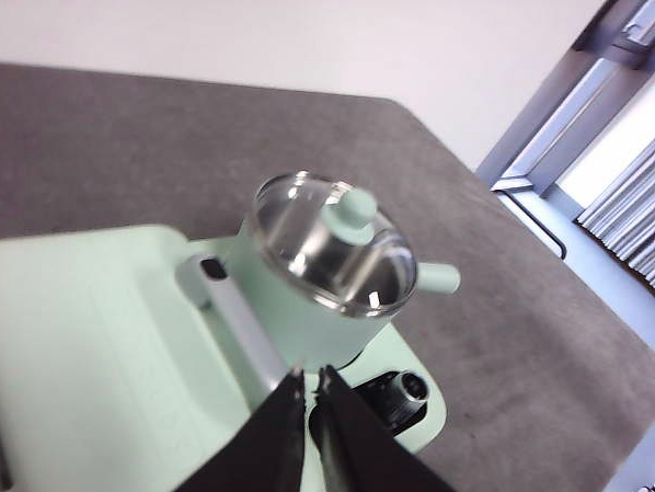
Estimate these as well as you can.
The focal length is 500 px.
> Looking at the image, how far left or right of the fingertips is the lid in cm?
Seen from the wrist camera, the lid is offset from the fingertips by 1.7 cm right.
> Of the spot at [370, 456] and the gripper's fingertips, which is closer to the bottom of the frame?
The spot at [370, 456] is nearer the bottom of the frame than the gripper's fingertips.
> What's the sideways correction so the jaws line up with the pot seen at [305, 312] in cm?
Relative to the jaws, the side-to-side position of the pot is 0.7 cm left.
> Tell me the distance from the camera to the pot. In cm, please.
From the lens, the pot is about 37.2 cm away.
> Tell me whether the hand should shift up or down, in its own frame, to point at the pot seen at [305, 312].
For pointing at the pot seen at [305, 312], the required vertical shift in the gripper frame is down.
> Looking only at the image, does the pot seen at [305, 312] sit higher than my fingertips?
Yes.
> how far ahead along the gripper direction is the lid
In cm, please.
The gripper's remaining advance to be level with the lid is 27.5 cm.
